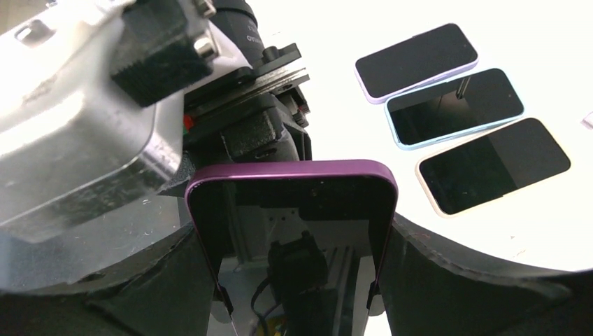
Query: Leave the leftmost of the two items and take the other. Which one gets taken, the purple phone located at (291, 218) or the dark phone located at (515, 157)?
Result: the dark phone
Query: Suppose the dark phone located at (515, 157) gets nudged to the left in the picture; would it end up more centred?
Result: yes
Query: For a loop over y counting up from 0 in top-left-origin pixel coordinates, which is reached first, the dark phone located at (515, 157) or the purple phone located at (291, 218)?
Result: the dark phone
